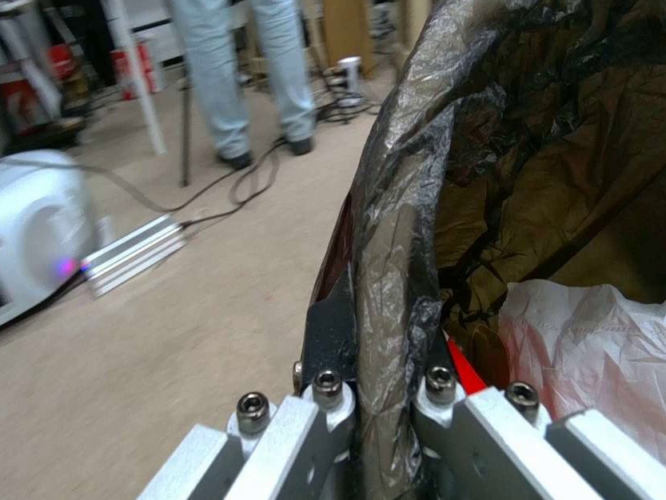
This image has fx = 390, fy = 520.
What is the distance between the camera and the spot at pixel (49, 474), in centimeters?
About 64.8 cm.

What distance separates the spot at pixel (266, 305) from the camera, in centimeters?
About 88.1 cm.

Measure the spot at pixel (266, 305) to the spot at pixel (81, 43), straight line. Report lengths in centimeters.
About 354.3 cm.

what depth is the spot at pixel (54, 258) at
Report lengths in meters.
About 1.030 m.

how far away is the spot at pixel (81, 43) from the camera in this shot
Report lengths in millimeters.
About 3397 mm.

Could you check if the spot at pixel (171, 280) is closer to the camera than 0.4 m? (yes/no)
No.

